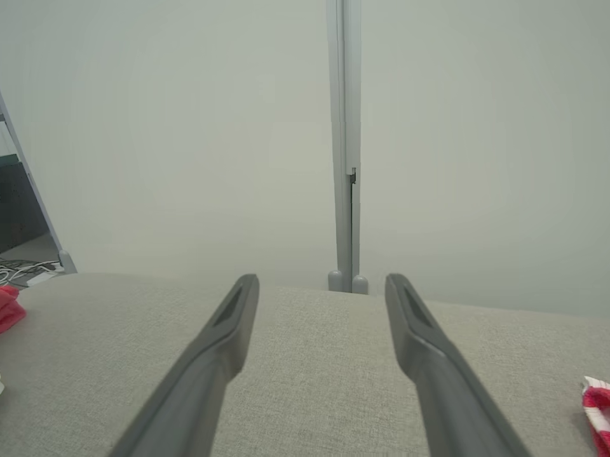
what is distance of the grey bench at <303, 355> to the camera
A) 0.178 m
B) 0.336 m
B)
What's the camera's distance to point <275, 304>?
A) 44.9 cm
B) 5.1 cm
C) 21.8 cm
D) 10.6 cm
A)
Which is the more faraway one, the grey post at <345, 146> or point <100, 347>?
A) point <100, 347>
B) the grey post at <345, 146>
B)
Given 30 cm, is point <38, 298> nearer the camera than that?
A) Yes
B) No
B)
